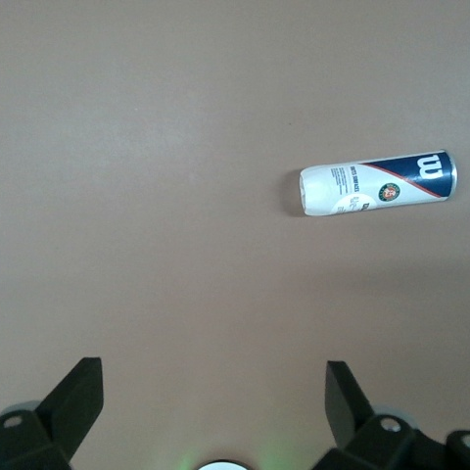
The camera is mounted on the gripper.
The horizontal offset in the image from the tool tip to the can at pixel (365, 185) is 18.8 centimeters to the right.
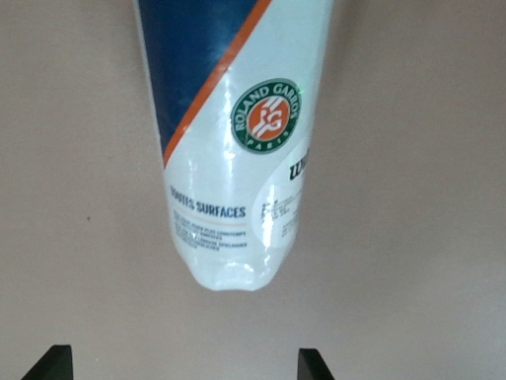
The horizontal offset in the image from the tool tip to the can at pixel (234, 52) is 1.8 centimeters to the right.
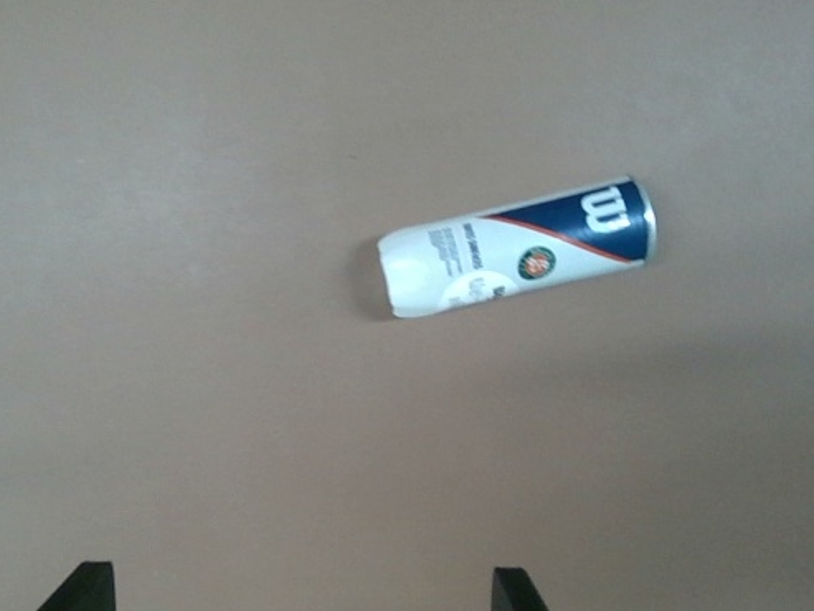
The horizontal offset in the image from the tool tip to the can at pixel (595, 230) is 20.4 centimeters to the right.
